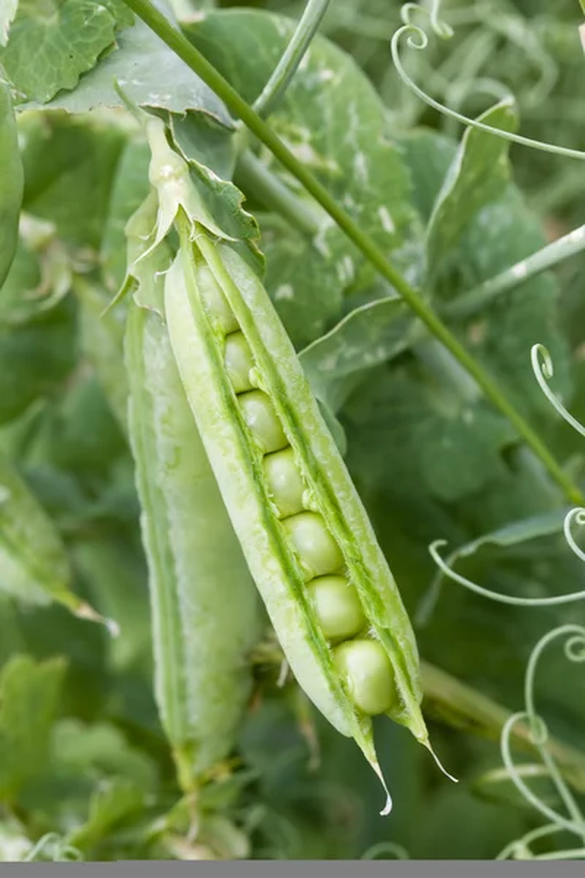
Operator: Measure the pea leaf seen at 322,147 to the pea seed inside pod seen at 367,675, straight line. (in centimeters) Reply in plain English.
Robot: About 10.9 centimetres apart.
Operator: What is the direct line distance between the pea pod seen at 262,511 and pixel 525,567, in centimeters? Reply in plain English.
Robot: Straight line: 14.3 centimetres.
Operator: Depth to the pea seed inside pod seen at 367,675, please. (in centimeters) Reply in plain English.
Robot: Close to 22.0 centimetres.
